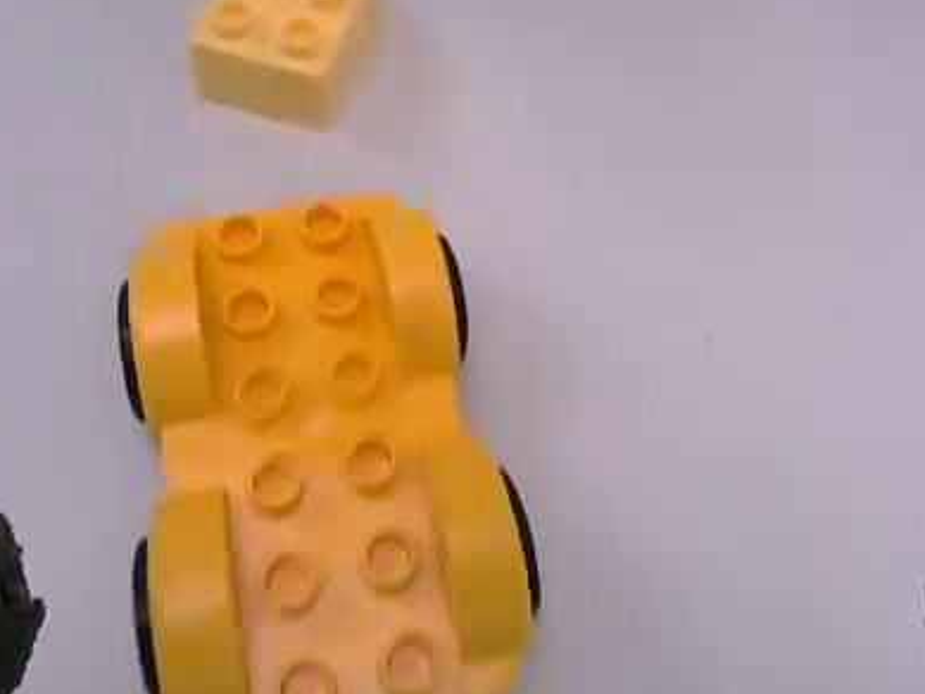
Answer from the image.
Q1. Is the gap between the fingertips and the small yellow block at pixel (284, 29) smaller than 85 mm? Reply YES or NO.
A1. NO

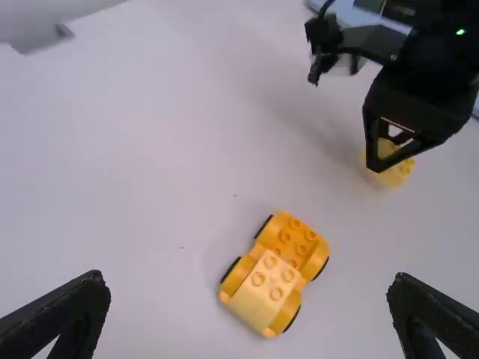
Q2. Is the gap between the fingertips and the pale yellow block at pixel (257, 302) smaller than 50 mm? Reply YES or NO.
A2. NO

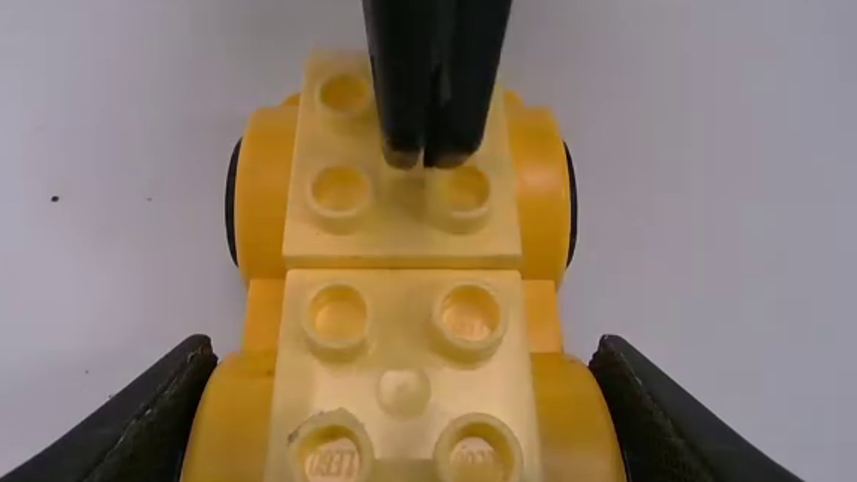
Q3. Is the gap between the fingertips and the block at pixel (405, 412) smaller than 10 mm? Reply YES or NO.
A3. NO

